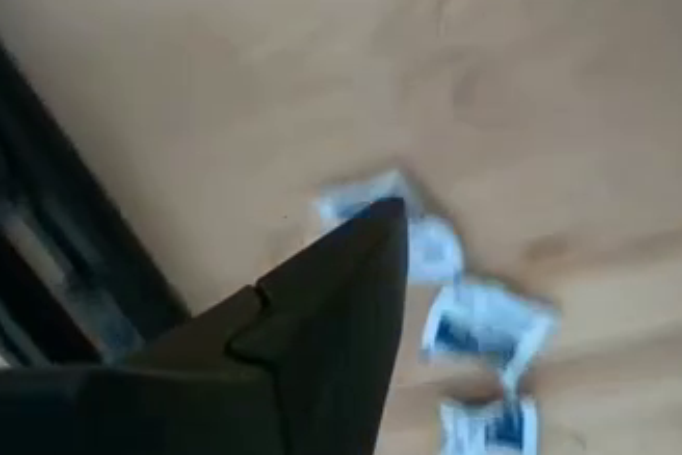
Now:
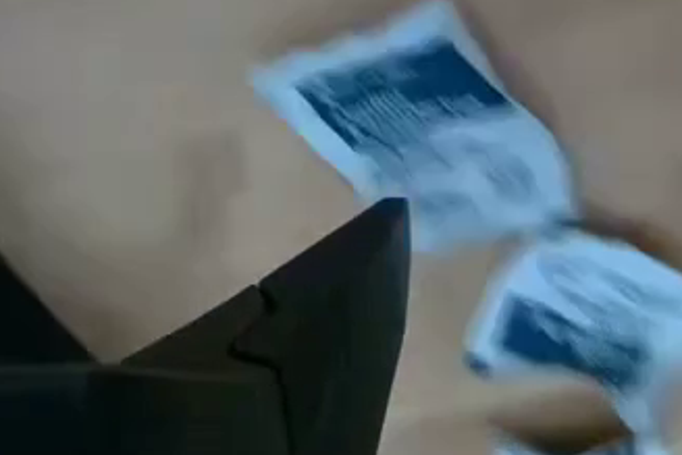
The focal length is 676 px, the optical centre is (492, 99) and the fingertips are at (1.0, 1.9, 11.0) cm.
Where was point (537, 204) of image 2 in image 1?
[449, 266]
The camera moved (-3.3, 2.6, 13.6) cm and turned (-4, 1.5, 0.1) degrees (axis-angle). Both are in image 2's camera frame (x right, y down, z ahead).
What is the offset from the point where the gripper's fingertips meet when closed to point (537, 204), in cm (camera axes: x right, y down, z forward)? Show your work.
Same point in image 1: (449, 266)
Lens distortion: small
Corrected for the turn = (449, 266) rotated by (4, -1.5, -0.1) degrees = (432, 217)
Shift in x = 432 - 537 = -105 px
Pixels from centre = 432 - 492 = -60 px
Depth = (focal length · move right - pixels from centre · move ahead) / shift = (676 · (-3.3) - (-60) · 13.6) / (-105) = (-2230.8 - (-816)) / (-105) = -1414.8 / (-105) = 13.5 cm
Right of the camera = (x - centre x) · depth / focal length = (537 - 492) · 13.5 / 676 = 0.9 cm
Down from the camera = (y - centre y) · depth / focal length = (204 - 99) · 13.5 / 676 = 2.1 cm
Offset = (right, down, depth) - fingertips = (0.9, 2.1, 13.5) - (1.0, 1.9, 11.0) = (-0.1, 0.2, 2.5) cm
Would the fingertips close on that exact spot? no
